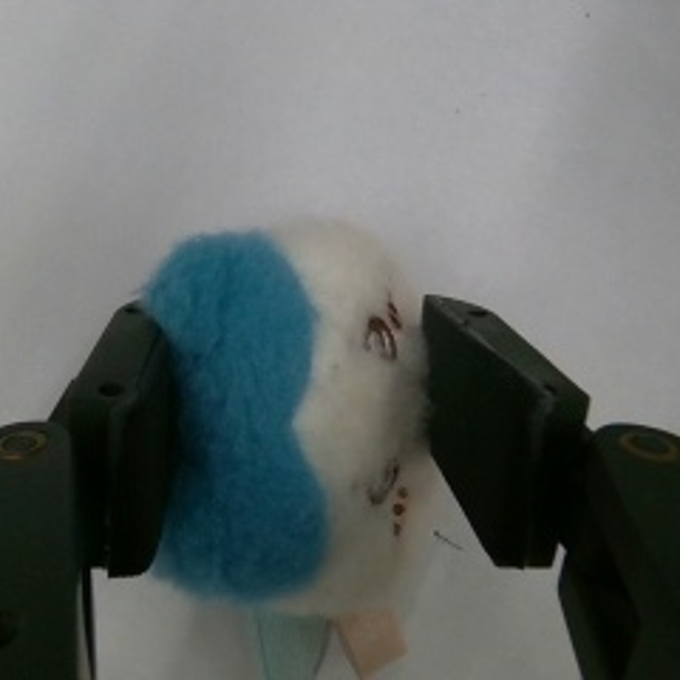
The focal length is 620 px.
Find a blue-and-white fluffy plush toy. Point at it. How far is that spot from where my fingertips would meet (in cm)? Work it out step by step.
Where the fingertips would meet: pixel (316, 375), depth ~ 11.2 cm
Blue-and-white fluffy plush toy: pixel (284, 304), depth ~ 7.3 cm
Ahead = object depth - fingertip depth = 7.3 - 11.2 = -3.9 cm
Right of the fingertips ~ -0.7 cm
Down from the fingertips ~ -1.1 cm
Straight-line distance = sqrt(ahead**2 + right**2 + down**2) = sqrt((-3.9)**2 + (-0.7)**2 + (-1.1)**2) = 4.1 cm
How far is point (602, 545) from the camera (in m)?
0.060
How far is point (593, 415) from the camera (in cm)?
12.3
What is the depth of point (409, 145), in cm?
12.9
